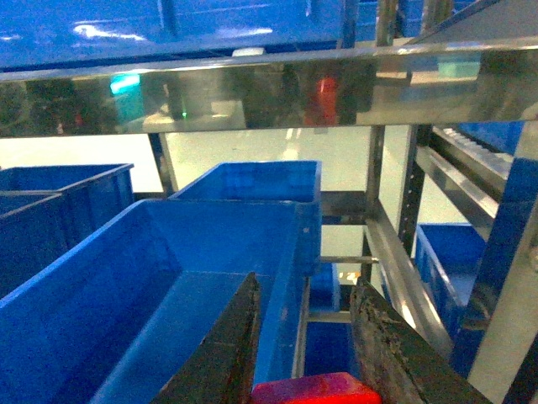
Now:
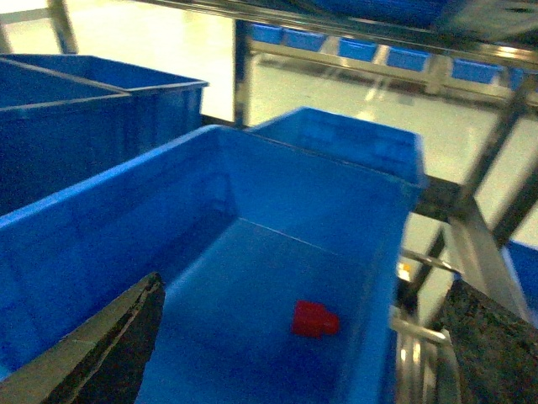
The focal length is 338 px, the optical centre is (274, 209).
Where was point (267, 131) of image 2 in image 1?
[190, 192]
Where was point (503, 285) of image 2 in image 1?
[405, 260]
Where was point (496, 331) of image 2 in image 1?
on the gripper
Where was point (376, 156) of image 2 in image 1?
[292, 187]
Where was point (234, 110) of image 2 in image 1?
[162, 181]
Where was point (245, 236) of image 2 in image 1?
[191, 284]
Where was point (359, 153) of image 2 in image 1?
[278, 188]
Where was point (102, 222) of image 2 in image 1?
[59, 303]
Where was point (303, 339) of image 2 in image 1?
hidden
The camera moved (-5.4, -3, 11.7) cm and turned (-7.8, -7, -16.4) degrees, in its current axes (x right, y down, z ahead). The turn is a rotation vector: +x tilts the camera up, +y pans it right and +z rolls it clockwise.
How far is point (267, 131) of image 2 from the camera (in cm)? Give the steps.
Match in image 1: (190, 192)
Lens distortion: small
Corrected for the turn = (190, 192) rotated by (7.8, 7, 16.4) degrees = (246, 129)
Disparity in x = 246 - 267 = -21 px
Pixels from centre = 246 - 274 = -28 px
Depth = (focal length · move right - pixels from centre · move ahead) / disparity = (338 · (-5.4) - (-28) · 11.7) / (-21) = (-1825.2 - (-327.6)) / (-21) = -1497.6 / (-21) = 71.3 cm
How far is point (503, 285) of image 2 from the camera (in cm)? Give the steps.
Match in image 1: (405, 260)
Lens distortion: small
Corrected for the turn = (405, 260) rotated by (7.8, 7, 16.4) degrees = (437, 258)
Disparity in x = 437 - 503 = -66 px
Pixels from centre = 437 - 274 = 163 px
Depth = (focal length · move right - pixels from centre · move ahead) / disparity = (338 · (-5.4) - 163 · 11.7) / (-66) = (-1825.2 - 1907.1) / (-66) = -3732.3 / (-66) = 56.6 cm
